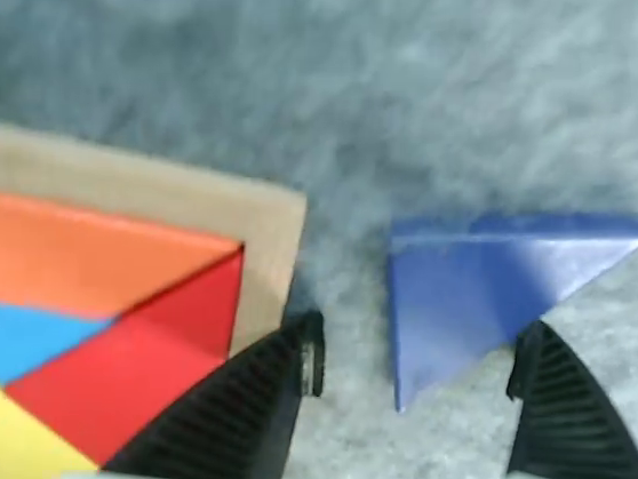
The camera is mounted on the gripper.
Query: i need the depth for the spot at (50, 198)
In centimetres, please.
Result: The z-distance from the camera to the spot at (50, 198) is 9.7 centimetres.
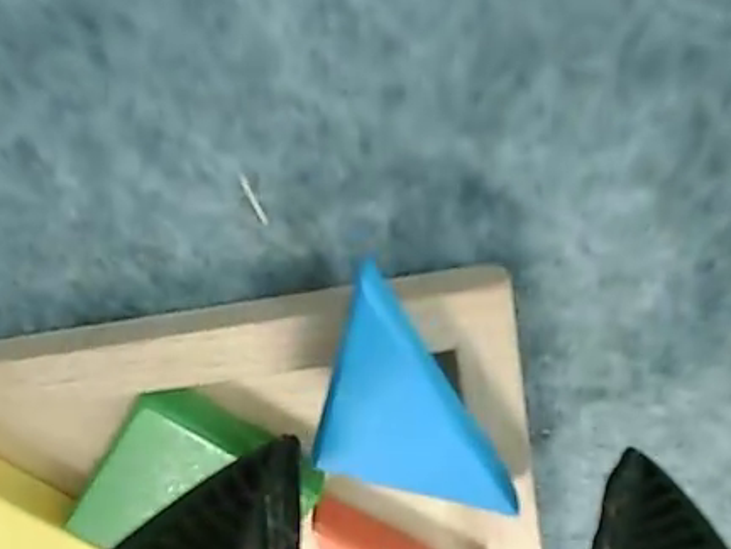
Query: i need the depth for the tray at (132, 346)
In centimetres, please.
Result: The z-distance from the camera to the tray at (132, 346) is 12.2 centimetres.
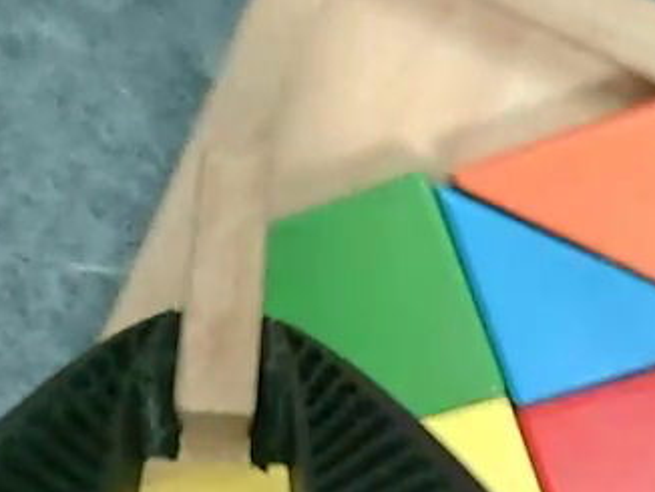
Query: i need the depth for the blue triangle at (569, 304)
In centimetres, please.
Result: The z-distance from the camera to the blue triangle at (569, 304) is 13.6 centimetres.
